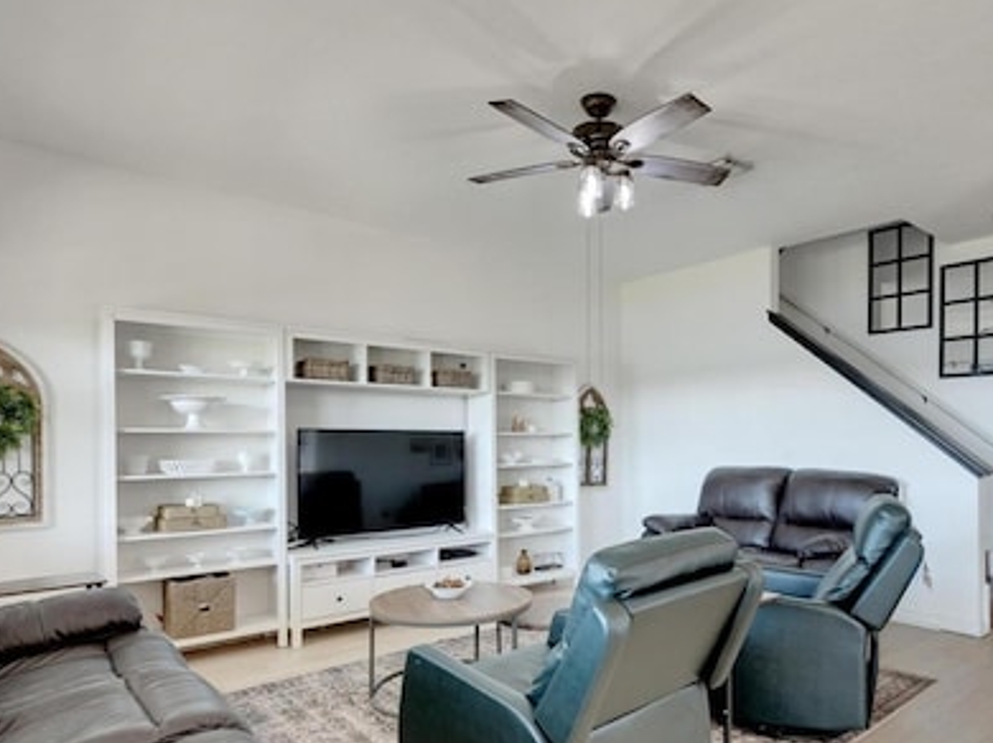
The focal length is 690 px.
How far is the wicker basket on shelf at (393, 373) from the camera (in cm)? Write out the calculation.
Endpoints: (366, 373), (420, 375)
Actual size ≈ 38.0 cm
Apparent size = √((420 - 366)² + (375 - 373)²) = 54 px
Depth = focal length · actual size / apparent size = 690 · 38.0 / 54 = 485.6 cm
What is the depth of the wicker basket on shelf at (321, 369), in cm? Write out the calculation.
Endpoints: (294, 367), (355, 371)
Actual size ≈ 40.2 cm
Apparent size = √((355 - 294)² + (371 - 367)²) = 61 px
Depth = focal length · actual size / apparent size = 690 · 40.2 / 61 = 454.7 cm
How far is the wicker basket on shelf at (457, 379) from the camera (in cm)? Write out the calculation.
Endpoints: (431, 378), (478, 378)
Actual size ≈ 36.0 cm
Apparent size = 478 - 431 = 47 px
Depth = focal length · actual size / apparent size = 690 · 36.0 / 47 = 528.5 cm
